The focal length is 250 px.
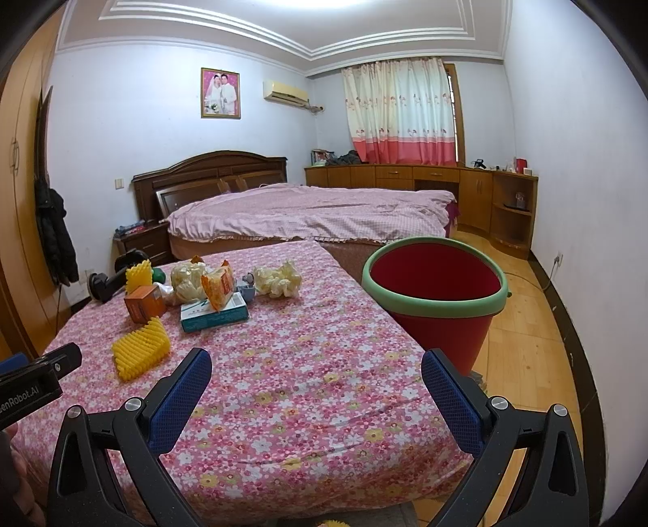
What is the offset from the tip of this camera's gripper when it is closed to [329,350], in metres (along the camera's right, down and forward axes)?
(0.010, 0.035, 0.110)

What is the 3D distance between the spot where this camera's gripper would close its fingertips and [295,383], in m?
0.096

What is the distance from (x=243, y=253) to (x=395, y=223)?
1.964 feet

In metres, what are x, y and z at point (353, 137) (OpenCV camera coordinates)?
(0.505, -2.021, 3.194)

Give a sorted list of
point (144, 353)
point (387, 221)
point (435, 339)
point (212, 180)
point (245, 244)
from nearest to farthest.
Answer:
point (144, 353) < point (435, 339) < point (387, 221) < point (245, 244) < point (212, 180)

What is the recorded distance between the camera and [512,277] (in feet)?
5.047

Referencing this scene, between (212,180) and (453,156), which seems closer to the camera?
(212,180)

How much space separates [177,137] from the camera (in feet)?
6.196

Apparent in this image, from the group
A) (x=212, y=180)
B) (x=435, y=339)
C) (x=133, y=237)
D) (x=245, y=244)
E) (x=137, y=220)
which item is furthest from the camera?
(x=212, y=180)

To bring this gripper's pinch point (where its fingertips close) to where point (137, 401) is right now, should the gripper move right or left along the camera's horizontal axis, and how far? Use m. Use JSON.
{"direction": "left", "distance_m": 0.063}

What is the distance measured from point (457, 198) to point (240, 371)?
3179 mm

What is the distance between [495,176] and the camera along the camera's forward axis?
1.975 m

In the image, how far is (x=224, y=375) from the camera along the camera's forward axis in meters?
0.218

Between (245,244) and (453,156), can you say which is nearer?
(245,244)

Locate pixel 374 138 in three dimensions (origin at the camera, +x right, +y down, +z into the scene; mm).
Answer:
(789, -1974, 3102)

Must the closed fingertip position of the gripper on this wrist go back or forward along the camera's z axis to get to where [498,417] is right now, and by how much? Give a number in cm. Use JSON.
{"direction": "back", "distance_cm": 7.6}

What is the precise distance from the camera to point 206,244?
1.471 metres

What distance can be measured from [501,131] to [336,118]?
8.124ft

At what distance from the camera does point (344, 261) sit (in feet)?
3.232

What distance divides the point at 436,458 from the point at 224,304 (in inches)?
11.11

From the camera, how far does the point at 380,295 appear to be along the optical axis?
0.324m

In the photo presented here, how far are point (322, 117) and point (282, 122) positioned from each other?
0.826m

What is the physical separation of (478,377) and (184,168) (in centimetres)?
270.7

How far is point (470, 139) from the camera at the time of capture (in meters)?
2.475

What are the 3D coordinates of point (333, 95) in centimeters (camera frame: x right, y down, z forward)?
(24.1, -288.6, 321.3)

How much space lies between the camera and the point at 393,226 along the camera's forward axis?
906mm

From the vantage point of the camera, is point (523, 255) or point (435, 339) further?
point (523, 255)
